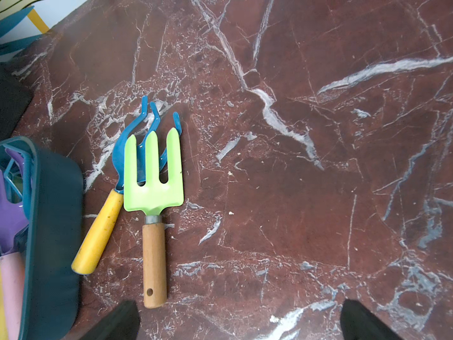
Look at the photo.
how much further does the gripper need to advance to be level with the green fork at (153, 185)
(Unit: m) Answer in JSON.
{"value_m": 0.163}

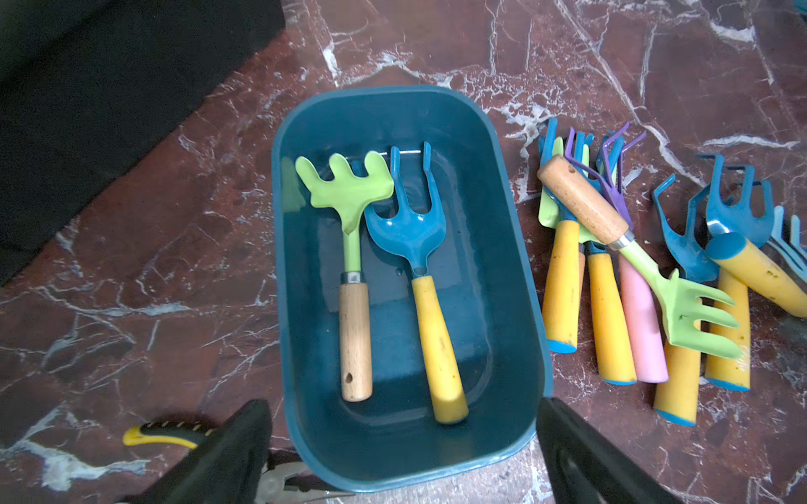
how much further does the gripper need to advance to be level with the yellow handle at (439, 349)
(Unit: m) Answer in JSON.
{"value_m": 0.094}

